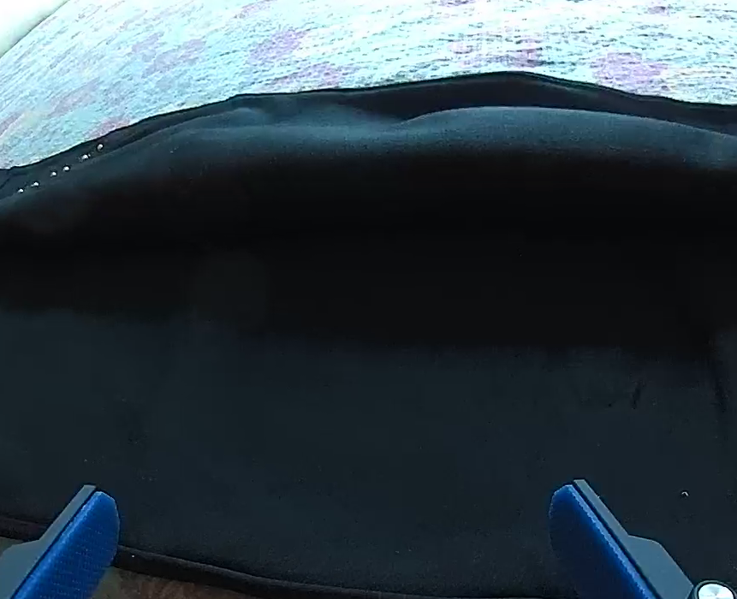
Input: Of the spot at pixel x=608, y=38 and the spot at pixel x=273, y=279, which sits deeper in the scene?
1) the spot at pixel x=608, y=38
2) the spot at pixel x=273, y=279
Output: 1) the spot at pixel x=608, y=38
Input: please estimate depth for the spot at pixel x=668, y=527
1) 12.9 cm
2) 20.0 cm
3) 31.0 cm
Output: 1) 12.9 cm
Input: Is the spot at pixel x=518, y=357 nearer to the camera than the spot at pixel x=455, y=531, or the other way round?
1) the spot at pixel x=518, y=357
2) the spot at pixel x=455, y=531
Output: 2) the spot at pixel x=455, y=531
Input: How far from the camera would you say the spot at pixel x=68, y=548 is?
1) 15.5 cm
2) 8.0 cm
Output: 2) 8.0 cm
Input: Give me the range from the camera to the spot at pixel x=181, y=486.
1) 17.5 cm
2) 29.4 cm
Output: 1) 17.5 cm
Input: For the log: distance between the spot at pixel x=668, y=527 and the spot at pixel x=181, y=486?
1) 35.5 cm
2) 7.6 cm
3) 3.5 cm
4) 16.5 cm
Output: 4) 16.5 cm
Input: How much is the distance from the spot at pixel x=455, y=531 to the spot at pixel x=608, y=38?
1) 33.5 cm
2) 16.1 cm
Output: 1) 33.5 cm
